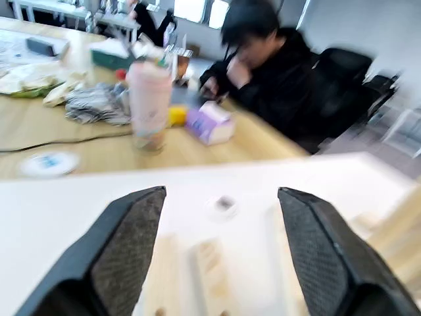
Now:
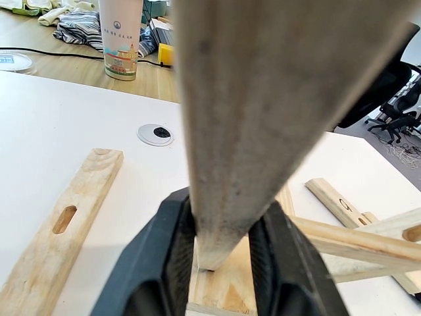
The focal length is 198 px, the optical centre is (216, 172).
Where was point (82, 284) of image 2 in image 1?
out of view
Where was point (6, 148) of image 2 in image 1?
hidden
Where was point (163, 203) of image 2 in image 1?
on the gripper
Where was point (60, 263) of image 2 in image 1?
out of view
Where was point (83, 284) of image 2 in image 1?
out of view
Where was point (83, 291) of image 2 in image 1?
out of view
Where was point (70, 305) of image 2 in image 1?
out of view
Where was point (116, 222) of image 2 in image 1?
out of view
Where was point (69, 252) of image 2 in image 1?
out of view
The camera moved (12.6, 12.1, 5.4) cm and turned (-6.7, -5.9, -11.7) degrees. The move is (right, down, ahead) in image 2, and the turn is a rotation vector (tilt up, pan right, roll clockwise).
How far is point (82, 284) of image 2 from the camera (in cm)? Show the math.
In image 1: out of view, so can't triangulate
Depth ≈ 15.6 cm
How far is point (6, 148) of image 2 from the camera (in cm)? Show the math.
In image 1: hidden, so can't triangulate
Depth ≈ 20.7 cm
